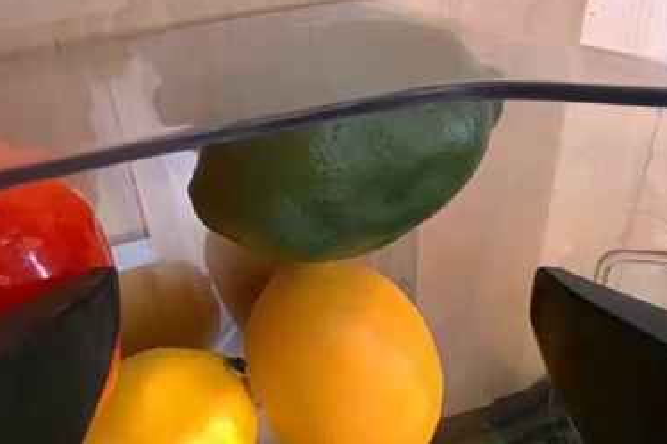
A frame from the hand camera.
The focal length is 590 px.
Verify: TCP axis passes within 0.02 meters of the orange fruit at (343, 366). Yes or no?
No
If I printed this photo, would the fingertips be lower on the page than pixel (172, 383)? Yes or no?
No
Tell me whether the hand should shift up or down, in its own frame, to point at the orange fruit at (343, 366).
down
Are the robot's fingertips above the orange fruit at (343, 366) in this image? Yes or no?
Yes
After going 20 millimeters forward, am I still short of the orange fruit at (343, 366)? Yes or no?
Yes
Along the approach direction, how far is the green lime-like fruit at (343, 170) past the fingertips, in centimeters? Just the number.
1.6
